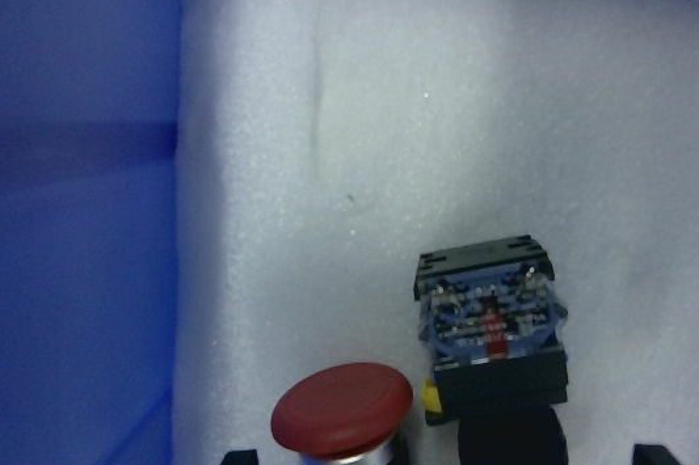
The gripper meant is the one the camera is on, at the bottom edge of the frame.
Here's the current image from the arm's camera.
The lateral move that lines the hand up with the glossy blue plastic bin at (x=76, y=7) is 8.5cm left.
The horizontal and vertical correction to target the foam at (x=391, y=105) is 1.3cm left and 9.7cm up.
The lateral and vertical move bringing the gripper in line with the red button at (x=344, y=409) is 2.7cm left and 0.7cm up.
The remaining forward travel before the fingers are even with the red button at (x=344, y=409) is 1.8cm.
